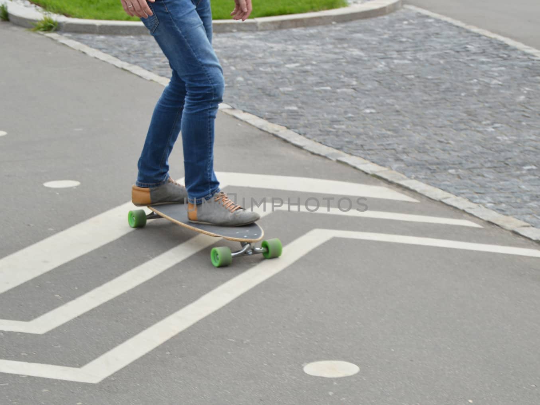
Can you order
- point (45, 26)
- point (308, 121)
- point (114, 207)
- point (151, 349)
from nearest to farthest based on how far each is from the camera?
point (151, 349) → point (114, 207) → point (308, 121) → point (45, 26)

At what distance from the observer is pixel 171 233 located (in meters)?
4.78

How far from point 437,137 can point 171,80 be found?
2.90 m

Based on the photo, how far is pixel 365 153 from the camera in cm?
640

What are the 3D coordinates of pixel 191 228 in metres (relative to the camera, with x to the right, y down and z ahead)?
(-0.41, 0.14, 4.50)

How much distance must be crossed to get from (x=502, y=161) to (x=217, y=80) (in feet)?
9.29

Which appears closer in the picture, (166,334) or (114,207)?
(166,334)

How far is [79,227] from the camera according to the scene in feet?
15.7

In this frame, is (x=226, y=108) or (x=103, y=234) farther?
(x=226, y=108)

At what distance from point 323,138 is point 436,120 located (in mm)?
1195

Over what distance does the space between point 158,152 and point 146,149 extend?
0.07 metres

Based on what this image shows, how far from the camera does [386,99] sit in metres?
8.05

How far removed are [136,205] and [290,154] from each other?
188 centimetres

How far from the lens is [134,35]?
1093cm

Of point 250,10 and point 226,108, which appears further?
point 226,108

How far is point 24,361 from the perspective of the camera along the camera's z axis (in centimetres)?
331

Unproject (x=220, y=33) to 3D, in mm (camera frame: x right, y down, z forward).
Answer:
(-641, -2199, 11152)

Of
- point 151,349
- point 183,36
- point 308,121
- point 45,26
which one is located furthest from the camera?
point 45,26

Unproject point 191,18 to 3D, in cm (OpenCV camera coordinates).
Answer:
(-38, -89, 417)

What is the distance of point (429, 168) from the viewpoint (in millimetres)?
6049

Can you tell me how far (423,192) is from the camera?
555 cm

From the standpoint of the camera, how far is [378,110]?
25.1 feet

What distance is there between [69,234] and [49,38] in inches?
261
